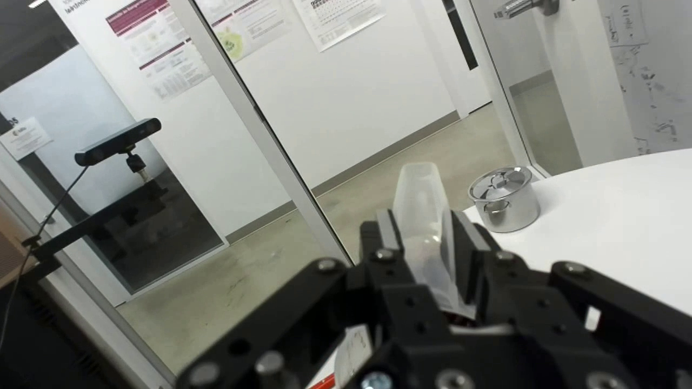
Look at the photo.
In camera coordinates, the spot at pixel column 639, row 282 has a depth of 0.43 metres.
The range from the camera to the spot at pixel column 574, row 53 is 0.73 metres.
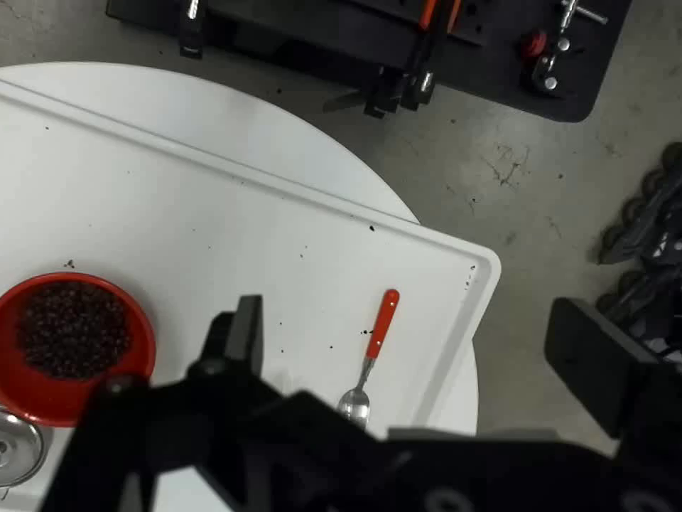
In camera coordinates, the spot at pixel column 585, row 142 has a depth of 1.67 metres.
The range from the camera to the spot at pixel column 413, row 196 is 1.57 metres.
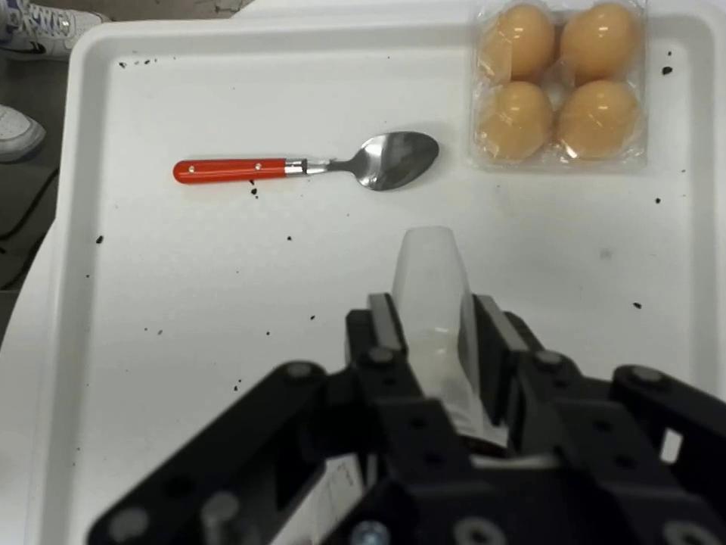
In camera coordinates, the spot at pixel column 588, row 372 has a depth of 0.37 metres.
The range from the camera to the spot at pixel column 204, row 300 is 0.40 metres.
